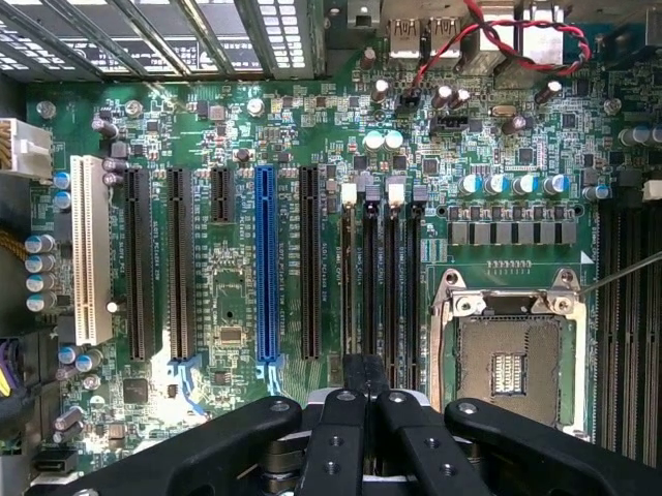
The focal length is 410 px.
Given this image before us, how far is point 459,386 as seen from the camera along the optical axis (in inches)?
7.83

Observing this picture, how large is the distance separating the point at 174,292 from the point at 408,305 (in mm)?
111

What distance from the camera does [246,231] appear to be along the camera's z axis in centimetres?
19.8

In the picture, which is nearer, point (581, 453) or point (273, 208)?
point (581, 453)

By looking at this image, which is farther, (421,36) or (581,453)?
(421,36)

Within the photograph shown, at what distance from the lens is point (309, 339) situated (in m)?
0.19

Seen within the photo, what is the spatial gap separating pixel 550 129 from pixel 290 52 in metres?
0.13

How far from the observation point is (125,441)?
0.661 feet

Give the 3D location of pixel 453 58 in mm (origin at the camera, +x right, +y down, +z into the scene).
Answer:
(56, -88, 182)

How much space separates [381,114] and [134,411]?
0.19 m

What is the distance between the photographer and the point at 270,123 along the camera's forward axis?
196 millimetres

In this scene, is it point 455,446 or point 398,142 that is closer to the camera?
point 455,446

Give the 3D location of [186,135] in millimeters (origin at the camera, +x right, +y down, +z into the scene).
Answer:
(-70, -57, 196)

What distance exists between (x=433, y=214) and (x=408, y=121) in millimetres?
47

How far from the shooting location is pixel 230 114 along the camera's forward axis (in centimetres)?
19.6

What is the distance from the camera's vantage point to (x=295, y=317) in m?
0.20

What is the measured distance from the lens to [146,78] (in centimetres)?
19.5
